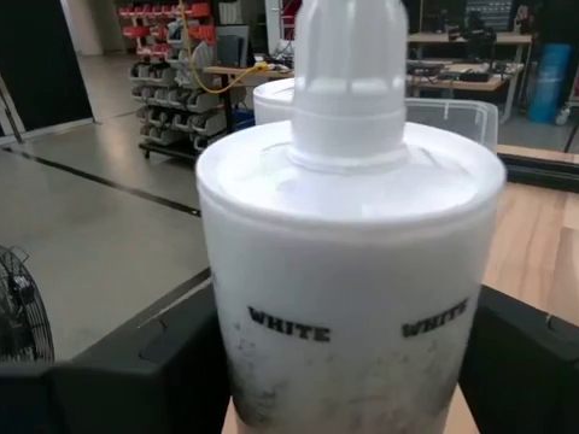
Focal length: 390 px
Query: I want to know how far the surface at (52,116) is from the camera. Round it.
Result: 4.10 meters
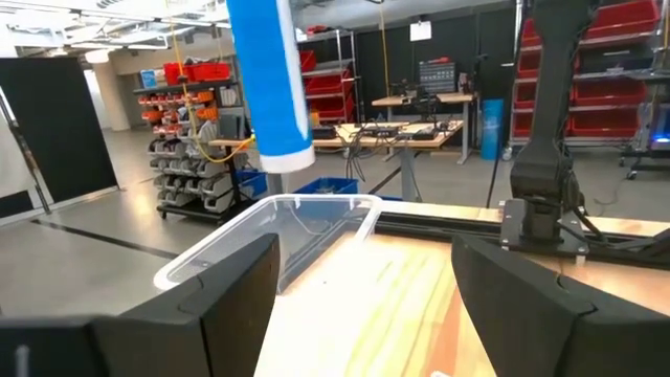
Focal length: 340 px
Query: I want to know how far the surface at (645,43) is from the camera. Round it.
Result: 3.30 meters
